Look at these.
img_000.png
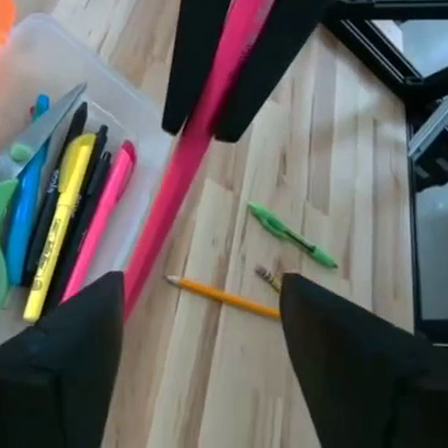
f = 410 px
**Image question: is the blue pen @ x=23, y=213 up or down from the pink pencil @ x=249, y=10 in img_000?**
Down.

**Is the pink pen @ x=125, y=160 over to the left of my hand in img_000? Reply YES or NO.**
YES.

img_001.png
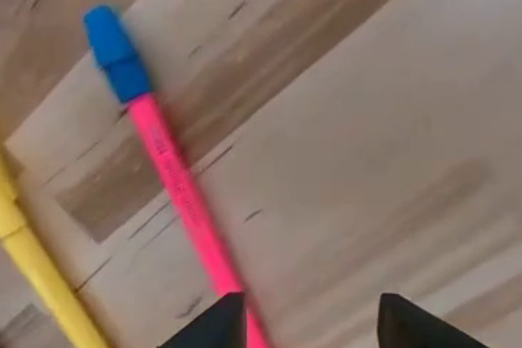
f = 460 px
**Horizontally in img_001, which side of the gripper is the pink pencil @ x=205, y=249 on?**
Left.

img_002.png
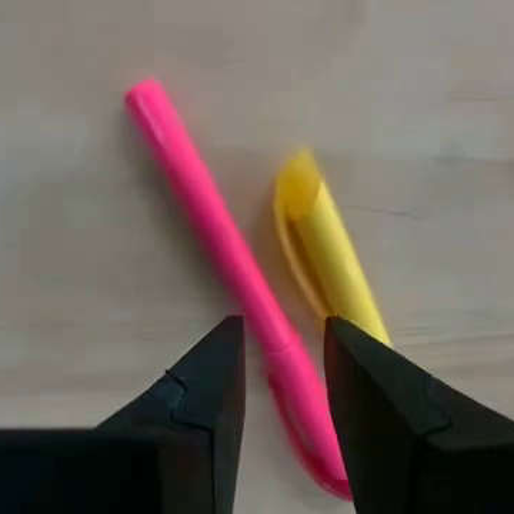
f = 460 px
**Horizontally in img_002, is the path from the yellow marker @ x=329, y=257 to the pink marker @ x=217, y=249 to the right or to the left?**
Left.

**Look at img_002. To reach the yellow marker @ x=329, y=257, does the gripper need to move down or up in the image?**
Up.

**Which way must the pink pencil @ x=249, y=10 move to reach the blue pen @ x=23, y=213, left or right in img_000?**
Left.

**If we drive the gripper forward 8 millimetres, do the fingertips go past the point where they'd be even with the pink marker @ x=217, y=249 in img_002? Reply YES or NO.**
NO.

